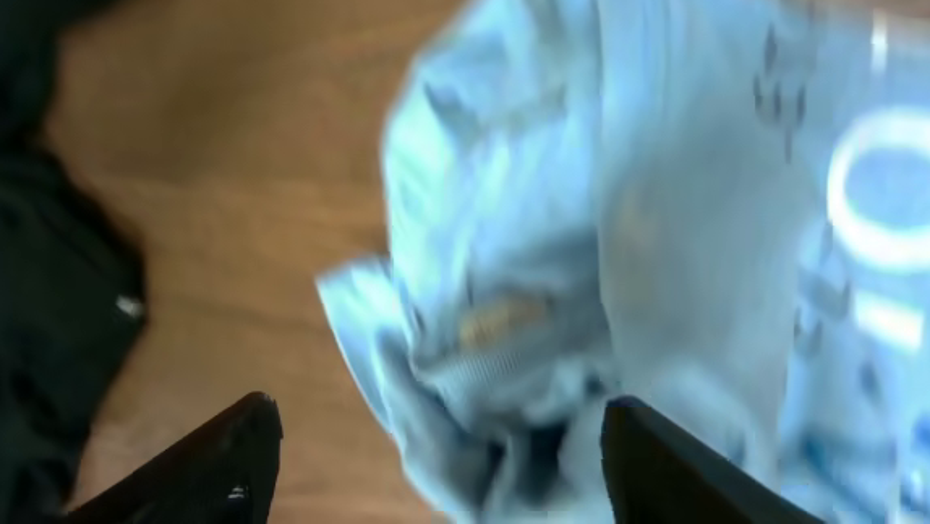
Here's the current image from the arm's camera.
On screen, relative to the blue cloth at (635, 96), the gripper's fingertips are lower.
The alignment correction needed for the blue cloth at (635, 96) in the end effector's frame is 0.06 metres right and 0.04 metres up.
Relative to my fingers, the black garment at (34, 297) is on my left.
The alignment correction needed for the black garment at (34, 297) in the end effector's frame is 0.27 metres left and 0.11 metres down.
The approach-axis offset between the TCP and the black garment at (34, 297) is 0.22 metres.
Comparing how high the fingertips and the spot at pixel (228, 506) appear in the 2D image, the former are higher.
